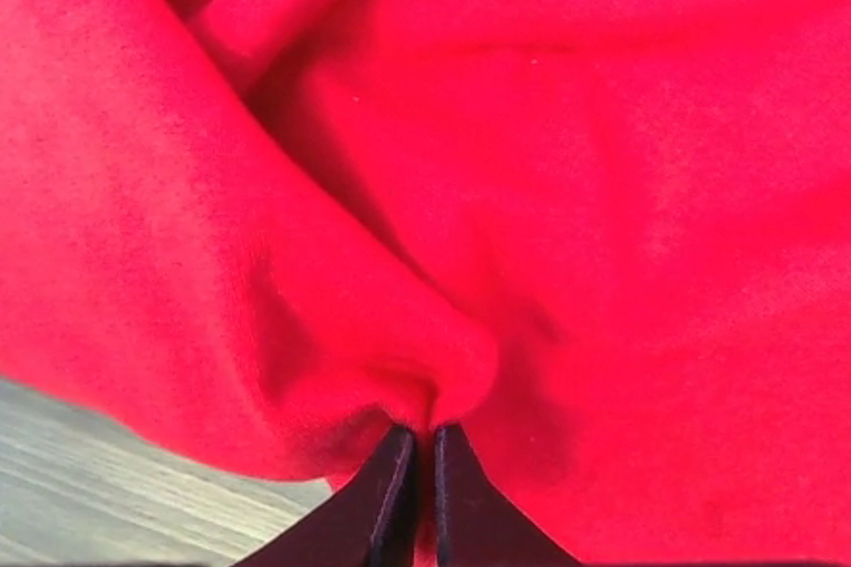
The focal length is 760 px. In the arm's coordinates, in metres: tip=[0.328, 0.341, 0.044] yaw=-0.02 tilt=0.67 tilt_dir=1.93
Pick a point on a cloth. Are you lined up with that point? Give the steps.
Cloth: pixel (648, 179)
Going straight down, the gripper lands at: (459, 396)
Gap right in the image ≈ 0.039 m
Gap up in the image ≈ 0.049 m
Image right, in the arm's axes = (cos(yaw), sin(yaw)) = (cos(-0.02), sin(-0.02)) = (1.000, -0.020)
Image up, in the arm's axes = (-sin(yaw), cos(yaw)) = (0.020, 1.000)
Move = gap right * image right + gap up * image up = 0.039 * (1.000, -0.020) + 0.049 * (0.020, 1.000) = (0.040, 0.048) m
Target = tip + move = (0.328, 0.341) + (0.040, 0.048) = (0.368, 0.389) m
Distance to move = sqrt(0.040^2 + 0.048^2) = 0.062 m
Lined up (within 0.02 m)? 0.062 >= 0.02, so no
